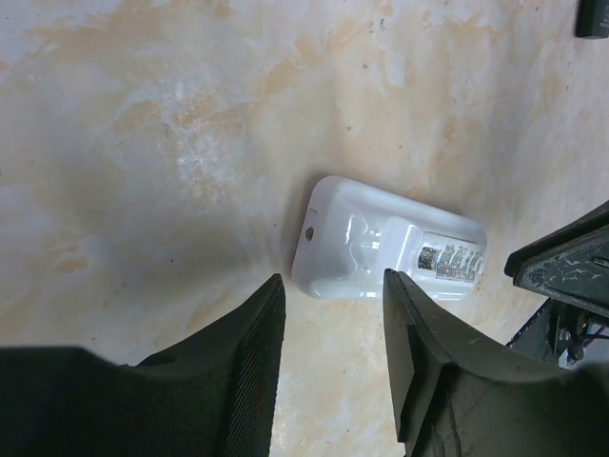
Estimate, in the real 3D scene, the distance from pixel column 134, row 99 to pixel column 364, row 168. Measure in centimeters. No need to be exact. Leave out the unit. 10
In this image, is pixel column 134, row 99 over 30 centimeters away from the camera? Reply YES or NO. NO
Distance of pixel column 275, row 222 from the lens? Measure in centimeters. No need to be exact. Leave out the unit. 16
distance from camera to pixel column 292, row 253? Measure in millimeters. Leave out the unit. 168
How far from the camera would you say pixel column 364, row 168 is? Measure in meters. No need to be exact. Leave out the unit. 0.18
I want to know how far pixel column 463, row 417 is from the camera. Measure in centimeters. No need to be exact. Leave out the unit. 6
